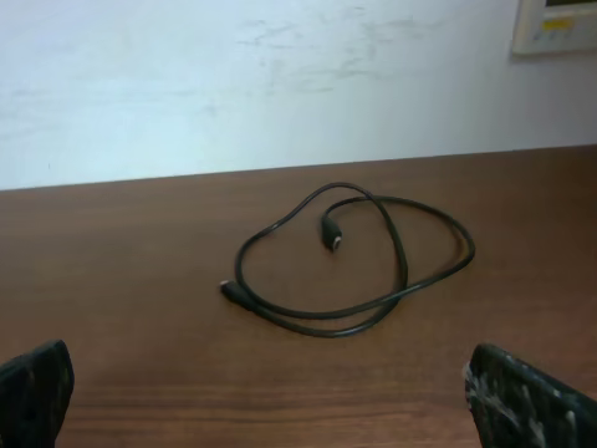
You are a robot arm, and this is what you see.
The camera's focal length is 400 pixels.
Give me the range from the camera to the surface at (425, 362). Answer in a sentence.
The z-distance from the camera to the surface at (425, 362) is 30.4 cm.

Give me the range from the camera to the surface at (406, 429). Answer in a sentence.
The z-distance from the camera to the surface at (406, 429) is 25.9 cm.

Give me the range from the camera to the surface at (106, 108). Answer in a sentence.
The z-distance from the camera to the surface at (106, 108) is 56.2 cm.

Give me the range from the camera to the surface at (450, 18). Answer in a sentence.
The z-distance from the camera to the surface at (450, 18) is 53.7 cm.

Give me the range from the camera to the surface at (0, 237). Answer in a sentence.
The z-distance from the camera to the surface at (0, 237) is 48.9 cm.

